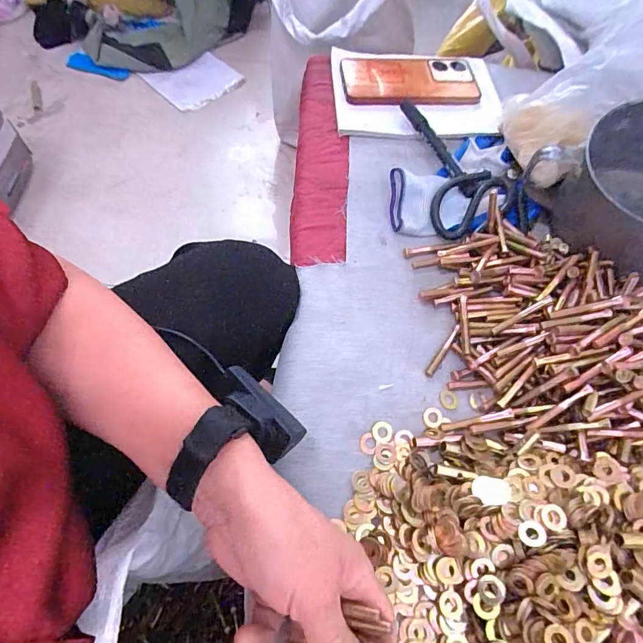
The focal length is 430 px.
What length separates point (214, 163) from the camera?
1.02 meters

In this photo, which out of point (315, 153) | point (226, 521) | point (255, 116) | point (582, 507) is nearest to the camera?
point (226, 521)

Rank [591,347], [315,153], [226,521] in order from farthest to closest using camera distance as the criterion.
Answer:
[315,153]
[591,347]
[226,521]

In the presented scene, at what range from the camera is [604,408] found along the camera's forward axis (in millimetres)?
327

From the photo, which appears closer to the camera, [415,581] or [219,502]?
[219,502]

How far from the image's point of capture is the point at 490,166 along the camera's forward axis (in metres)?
0.46

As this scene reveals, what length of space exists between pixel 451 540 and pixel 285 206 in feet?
2.68

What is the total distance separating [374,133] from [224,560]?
440mm

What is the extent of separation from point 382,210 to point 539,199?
0.16m

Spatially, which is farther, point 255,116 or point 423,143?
point 255,116

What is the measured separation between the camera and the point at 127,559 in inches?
11.50

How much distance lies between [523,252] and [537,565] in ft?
0.85

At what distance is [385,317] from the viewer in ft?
1.29

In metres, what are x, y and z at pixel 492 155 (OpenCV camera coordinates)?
(0.185, -0.180, 0.470)

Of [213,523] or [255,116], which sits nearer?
[213,523]

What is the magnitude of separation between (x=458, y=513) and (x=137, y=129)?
105.1 centimetres

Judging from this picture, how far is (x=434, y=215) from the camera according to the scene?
0.44 metres

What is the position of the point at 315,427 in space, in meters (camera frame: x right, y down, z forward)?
(-0.005, 0.084, 0.343)

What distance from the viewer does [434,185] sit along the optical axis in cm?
44.5

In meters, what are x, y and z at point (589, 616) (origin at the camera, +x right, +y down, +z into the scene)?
(0.171, 0.188, 0.277)

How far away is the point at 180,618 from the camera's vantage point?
0.55m

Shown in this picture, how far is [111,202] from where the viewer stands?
0.93 meters

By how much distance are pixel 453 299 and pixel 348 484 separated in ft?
0.62
